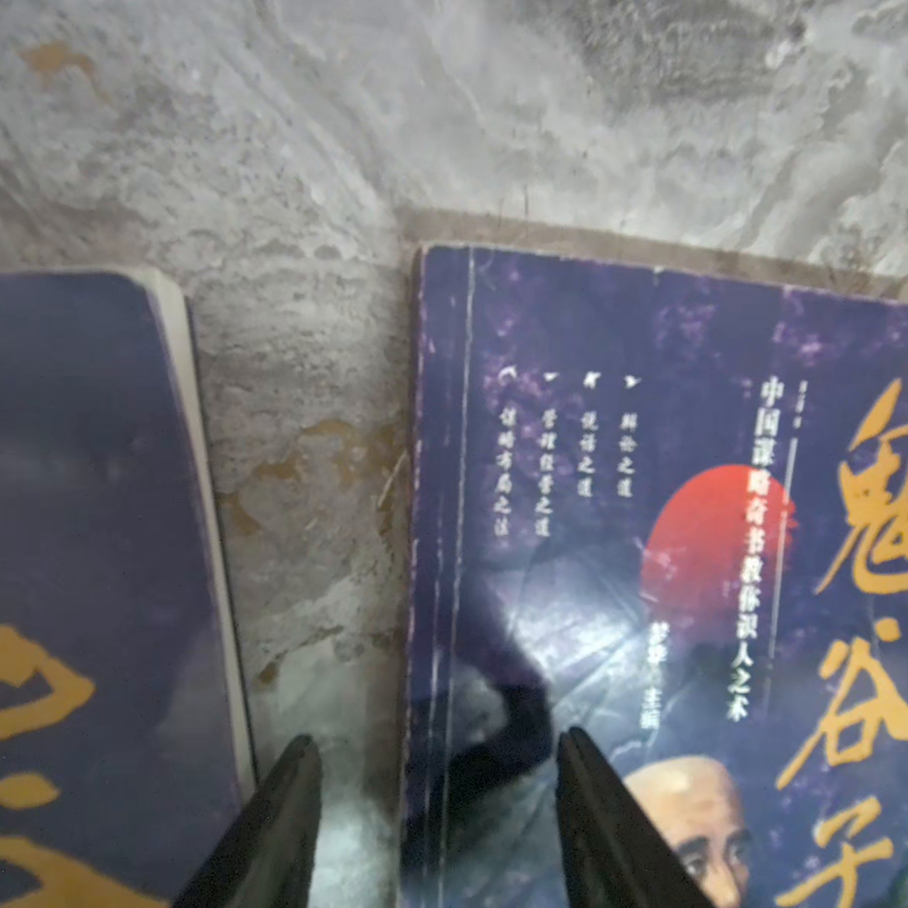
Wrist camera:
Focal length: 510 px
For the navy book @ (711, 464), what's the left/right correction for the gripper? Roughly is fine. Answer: Right by 0.06 meters
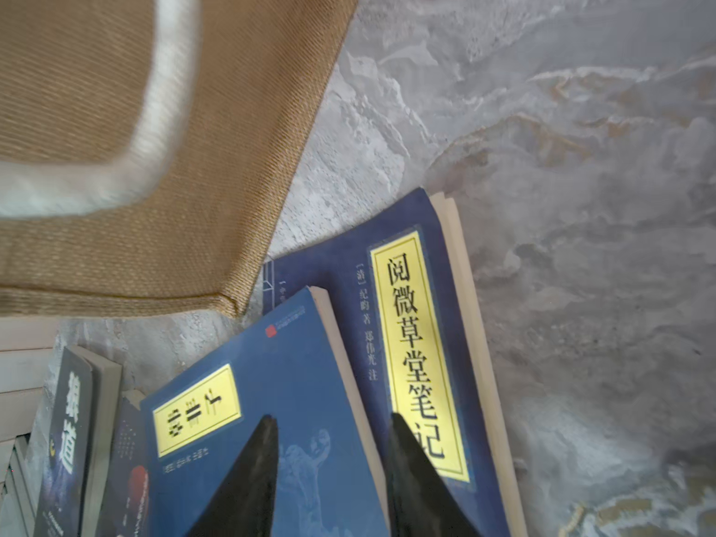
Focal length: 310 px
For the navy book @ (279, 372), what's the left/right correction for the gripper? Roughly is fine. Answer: Left by 0.03 meters
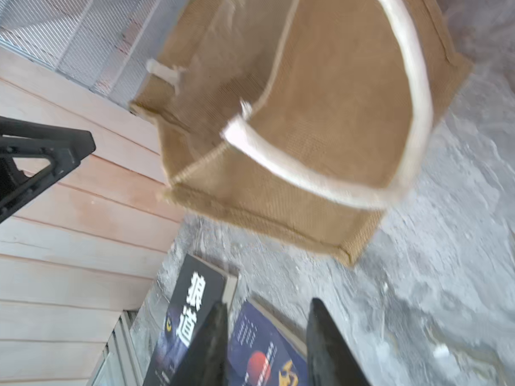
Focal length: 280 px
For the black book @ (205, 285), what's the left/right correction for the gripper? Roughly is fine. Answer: Left by 0.11 meters
